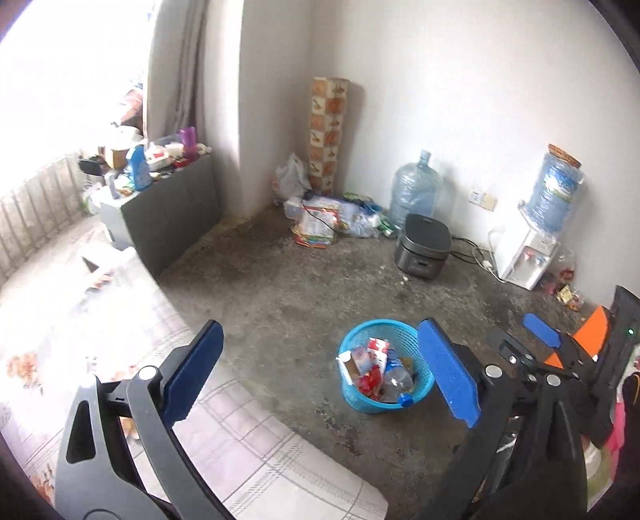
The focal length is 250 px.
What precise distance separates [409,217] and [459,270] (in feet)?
1.315

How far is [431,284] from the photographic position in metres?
1.056

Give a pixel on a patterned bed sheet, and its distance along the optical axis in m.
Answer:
[120, 344], 0.237 m

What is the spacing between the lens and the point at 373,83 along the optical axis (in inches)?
44.68

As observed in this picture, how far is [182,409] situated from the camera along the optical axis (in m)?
0.066

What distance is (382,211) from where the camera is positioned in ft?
4.793

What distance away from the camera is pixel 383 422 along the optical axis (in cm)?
59.1

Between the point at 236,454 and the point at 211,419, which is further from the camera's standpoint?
the point at 211,419

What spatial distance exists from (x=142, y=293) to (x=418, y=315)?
3.027ft

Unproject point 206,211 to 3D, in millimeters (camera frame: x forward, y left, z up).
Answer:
(1181, 607, 226)

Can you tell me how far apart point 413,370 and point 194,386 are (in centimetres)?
65.9

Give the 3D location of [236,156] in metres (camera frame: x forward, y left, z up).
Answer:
(1.125, 0.433, 0.500)

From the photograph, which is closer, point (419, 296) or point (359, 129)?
point (419, 296)

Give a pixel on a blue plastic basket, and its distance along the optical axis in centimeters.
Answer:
(420, 390), 49.8 centimeters

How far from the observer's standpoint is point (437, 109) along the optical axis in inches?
41.72

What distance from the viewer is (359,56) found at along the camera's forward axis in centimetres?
106.3

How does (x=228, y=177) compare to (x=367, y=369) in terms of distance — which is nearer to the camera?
(x=367, y=369)

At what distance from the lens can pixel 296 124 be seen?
136.9 centimetres

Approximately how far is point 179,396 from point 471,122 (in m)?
1.481

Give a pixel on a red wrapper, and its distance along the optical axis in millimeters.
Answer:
(370,380), 535 millimeters
